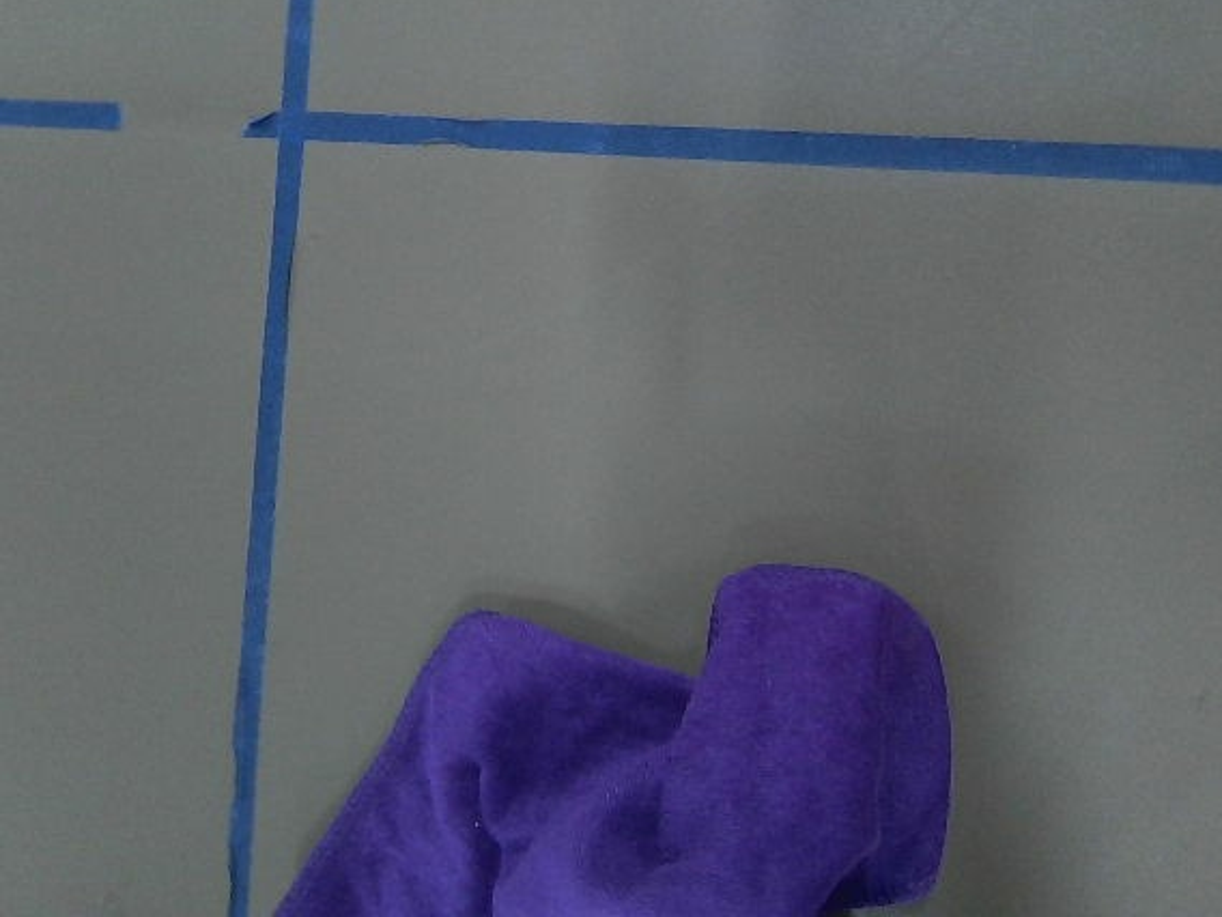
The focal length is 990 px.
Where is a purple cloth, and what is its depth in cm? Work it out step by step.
Position in the image: (551, 778)
Edges: (388, 741), (949, 741)
Span in pixels = 949 − 388 = 561 px
Real span ≈ 18.3 cm
Depth = focal length × real span ÷ span in pixels = 990 × 18.3 ÷ 561 = 32.3 cm
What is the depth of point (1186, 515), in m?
0.282
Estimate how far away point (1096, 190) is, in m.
0.284
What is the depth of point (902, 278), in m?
0.297
